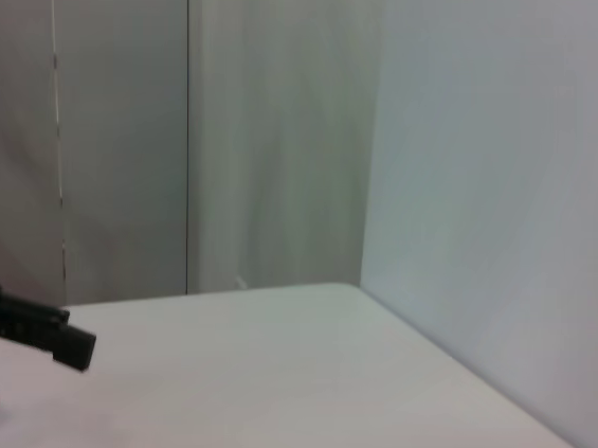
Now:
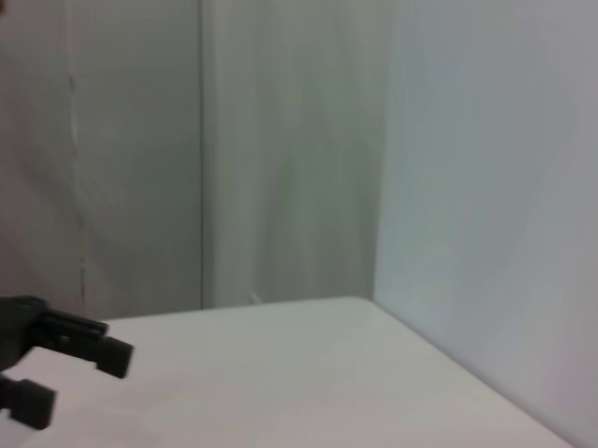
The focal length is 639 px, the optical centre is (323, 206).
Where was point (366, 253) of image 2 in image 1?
[354, 239]
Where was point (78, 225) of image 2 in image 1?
[59, 207]
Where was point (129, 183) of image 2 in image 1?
[112, 165]
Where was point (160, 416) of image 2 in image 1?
[129, 412]
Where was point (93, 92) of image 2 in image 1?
[74, 70]
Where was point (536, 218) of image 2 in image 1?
[533, 203]
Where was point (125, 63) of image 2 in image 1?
[107, 40]
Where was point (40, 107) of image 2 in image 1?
[19, 85]
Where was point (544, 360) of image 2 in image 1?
[539, 353]
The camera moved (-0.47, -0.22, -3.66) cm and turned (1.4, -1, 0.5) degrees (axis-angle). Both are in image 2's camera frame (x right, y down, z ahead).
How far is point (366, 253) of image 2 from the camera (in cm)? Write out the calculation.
In image 1: (354, 239)
Lens distortion: small
Without the rotation = (354, 239) rotated by (-1.4, 1, -0.5) degrees = (366, 254)
Disparity in y = 254 - 253 = 1 px, too small to triangulate
Estimated depth ≈ 98.2 cm
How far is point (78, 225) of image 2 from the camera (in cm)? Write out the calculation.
In image 1: (59, 207)
Lens distortion: small
Without the rotation = (59, 207) rotated by (-1.4, 1, -0.5) degrees = (72, 225)
Disparity in x = 72 - 78 = -6 px, too small to triangulate
Estimated depth ≈ 187.5 cm
